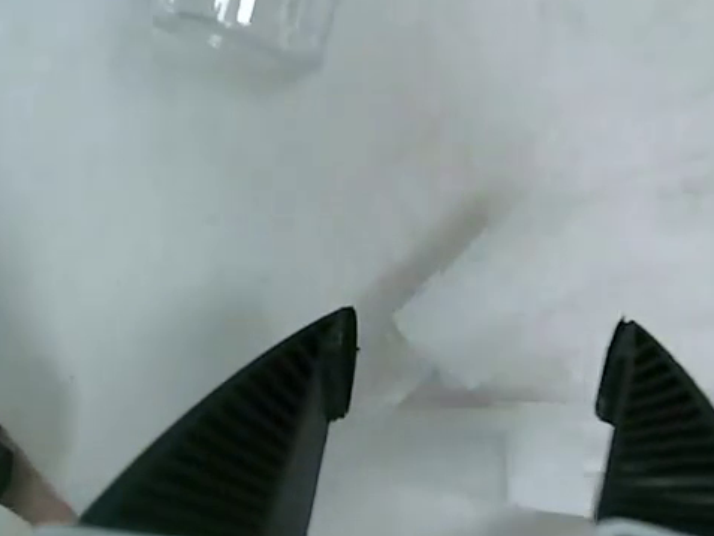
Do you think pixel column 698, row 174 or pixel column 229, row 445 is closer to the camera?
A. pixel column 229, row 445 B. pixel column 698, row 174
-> A.
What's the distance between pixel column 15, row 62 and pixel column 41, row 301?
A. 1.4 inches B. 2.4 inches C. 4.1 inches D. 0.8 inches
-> B.
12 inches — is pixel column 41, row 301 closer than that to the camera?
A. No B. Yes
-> B.
